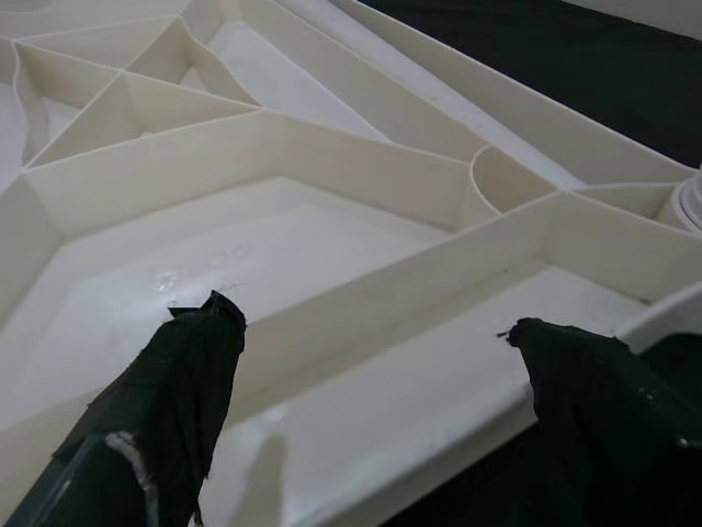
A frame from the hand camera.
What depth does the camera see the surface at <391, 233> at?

21 cm

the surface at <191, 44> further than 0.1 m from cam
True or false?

True

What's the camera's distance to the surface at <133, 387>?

6 cm

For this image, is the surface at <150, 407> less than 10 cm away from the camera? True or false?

True

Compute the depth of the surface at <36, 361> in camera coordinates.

16 cm

